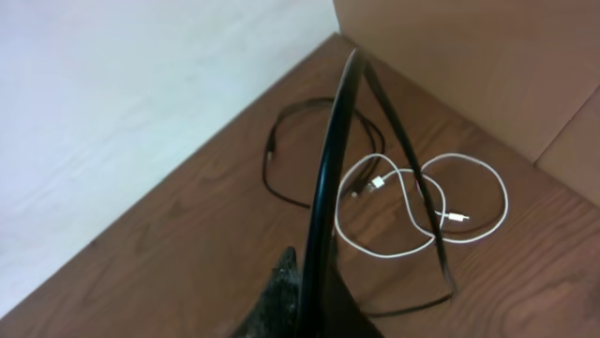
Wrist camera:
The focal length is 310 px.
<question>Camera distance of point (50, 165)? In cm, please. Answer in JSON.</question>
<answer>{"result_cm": 45.9}</answer>
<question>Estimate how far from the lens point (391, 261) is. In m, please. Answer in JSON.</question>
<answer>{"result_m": 0.410}</answer>
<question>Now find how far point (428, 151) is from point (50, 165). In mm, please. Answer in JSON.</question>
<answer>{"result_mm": 573}</answer>
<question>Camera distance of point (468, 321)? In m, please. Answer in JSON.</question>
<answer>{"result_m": 0.356}</answer>
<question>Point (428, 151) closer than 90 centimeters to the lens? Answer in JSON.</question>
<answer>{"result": true}</answer>
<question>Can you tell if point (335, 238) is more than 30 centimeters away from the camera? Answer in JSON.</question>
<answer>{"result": true}</answer>
